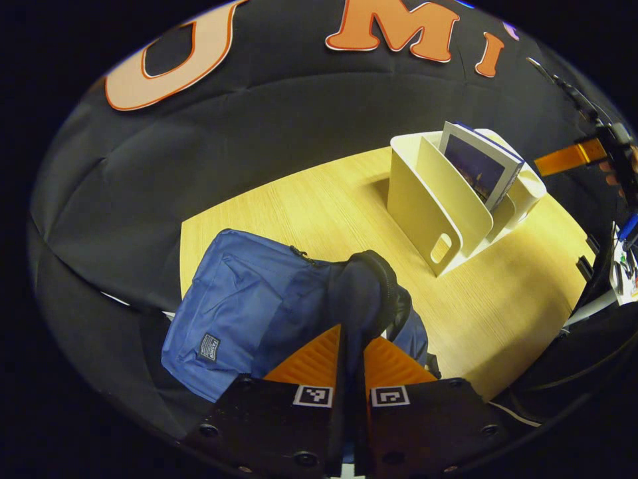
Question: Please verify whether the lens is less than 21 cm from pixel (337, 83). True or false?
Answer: false

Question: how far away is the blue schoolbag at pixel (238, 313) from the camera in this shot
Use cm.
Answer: 30.7 cm

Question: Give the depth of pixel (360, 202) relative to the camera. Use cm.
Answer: 53.5 cm

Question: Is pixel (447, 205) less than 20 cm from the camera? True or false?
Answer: false

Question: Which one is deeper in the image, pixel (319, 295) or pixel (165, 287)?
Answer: pixel (165, 287)

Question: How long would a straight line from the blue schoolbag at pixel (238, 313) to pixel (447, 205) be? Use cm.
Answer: 46.2 cm

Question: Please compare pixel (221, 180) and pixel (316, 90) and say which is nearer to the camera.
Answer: pixel (316, 90)

